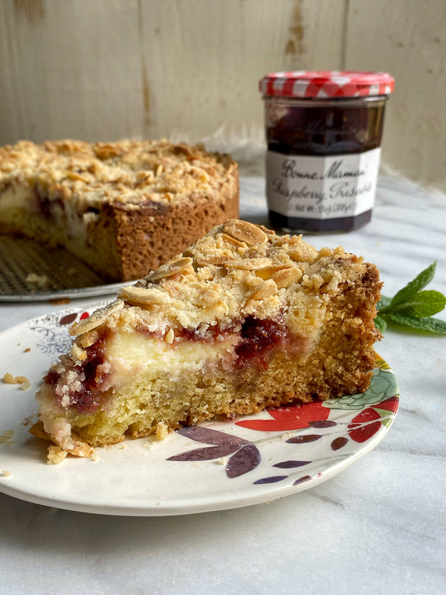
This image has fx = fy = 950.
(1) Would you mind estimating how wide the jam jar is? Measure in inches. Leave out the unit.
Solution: 2.7
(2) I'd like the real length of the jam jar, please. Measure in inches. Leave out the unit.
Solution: 3.7
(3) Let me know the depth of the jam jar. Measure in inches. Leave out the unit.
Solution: 21.9
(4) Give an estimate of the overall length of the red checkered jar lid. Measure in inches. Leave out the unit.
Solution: 3.0
